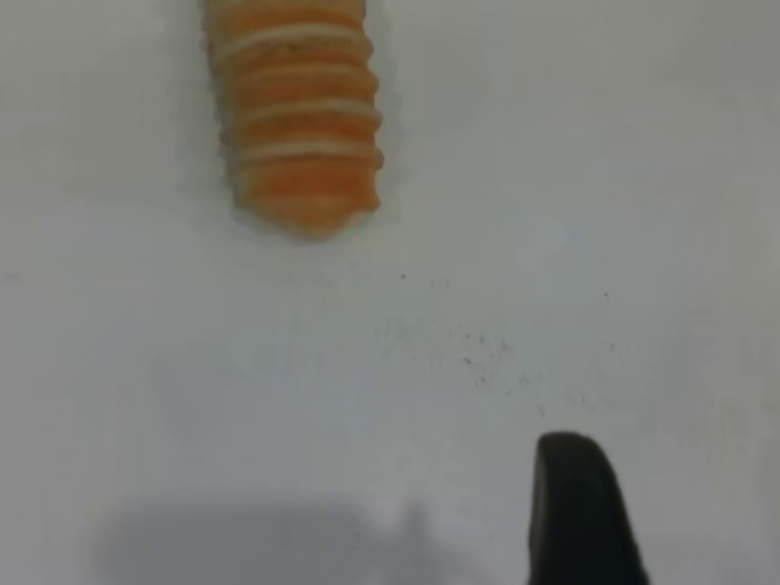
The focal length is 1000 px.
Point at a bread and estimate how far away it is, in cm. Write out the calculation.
Pixel: (288, 56)
Edges: (209, 68), (369, 43)
Span in pixels = √((369 − 209)² + (68 − 43)²) = 162 px
True span ≈ 5.8 cm
Depth = focal length × true span ÷ span in pixels = 1000 × 5.8 ÷ 162 = 35.8 cm
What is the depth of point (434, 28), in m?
0.41
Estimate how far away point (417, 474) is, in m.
0.36
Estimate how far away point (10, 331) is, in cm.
35.4
